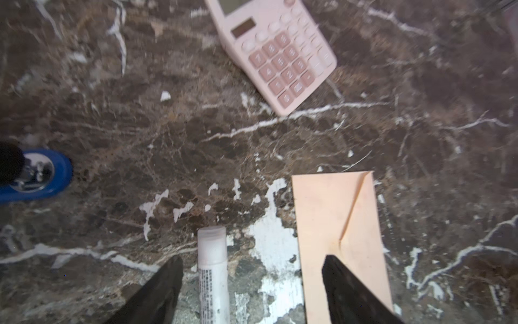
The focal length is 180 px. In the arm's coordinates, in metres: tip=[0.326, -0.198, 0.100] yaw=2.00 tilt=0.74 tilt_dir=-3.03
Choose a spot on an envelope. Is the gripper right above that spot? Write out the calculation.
Envelope: pixel (335, 198)
Going straight down, the gripper lands at: (228, 241)
Error right in the image ≈ 0.130 m
Error up in the image ≈ 0.036 m
Image right, in the arm's axes = (cos(yaw), sin(yaw)) = (cos(2.00), sin(2.00)) = (-0.416, 0.909)
Image up, in the arm's axes = (-sin(yaw), cos(yaw)) = (-0.909, -0.416)
Move = error right × image right + error up × image up = 0.130 × (-0.416, 0.909) + 0.036 × (-0.909, -0.416) = (-0.087, 0.103) m
New position = tip + move = (0.326, -0.198) + (-0.087, 0.103) = (0.239, -0.095) m
Length of the move = √((-0.087)² + 0.103²) = 0.135 m
Lined up (within 0.02 m)? 0.135 ≥ 0.02, so no
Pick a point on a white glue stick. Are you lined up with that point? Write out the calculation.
White glue stick: pixel (213, 273)
Going straight down, the gripper lands at: (228, 241)
Error right in the image ≈ -0.012 m
Error up in the image ≈ -0.022 m
Image right, in the arm's axes = (cos(yaw), sin(yaw)) = (cos(2.00), sin(2.00)) = (-0.416, 0.909)
Image up, in the arm's axes = (-sin(yaw), cos(yaw)) = (-0.909, -0.416)
Move = error right × image right + error up × image up = -0.012 × (-0.416, 0.909) + (-0.022) × (-0.909, -0.416) = (0.025, -0.002) m
New position = tip + move = (0.326, -0.198) + (0.025, -0.002) = (0.351, -0.200) m
Length of the move = √(0.025² + (-0.002)²) = 0.025 m
Lined up (within 0.02 m)? 0.025 ≥ 0.02, so no
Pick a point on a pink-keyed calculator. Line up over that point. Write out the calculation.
Pink-keyed calculator: pixel (274, 42)
Going straight down, the gripper lands at: (228, 241)
Error right in the image ≈ 0.046 m
Error up in the image ≈ 0.200 m
Image right, in the arm's axes = (cos(yaw), sin(yaw)) = (cos(2.00), sin(2.00)) = (-0.416, 0.909)
Image up, in the arm's axes = (-sin(yaw), cos(yaw)) = (-0.909, -0.416)
Move = error right × image right + error up × image up = 0.046 × (-0.416, 0.909) + 0.200 × (-0.909, -0.416) = (-0.201, -0.041) m
New position = tip + move = (0.326, -0.198) + (-0.201, -0.041) = (0.125, -0.239) m
Length of the move = √((-0.201)² + (-0.041)²) = 0.205 m
Lined up to begin with (within 0.02 m)? 0.205 ≥ 0.02, so no
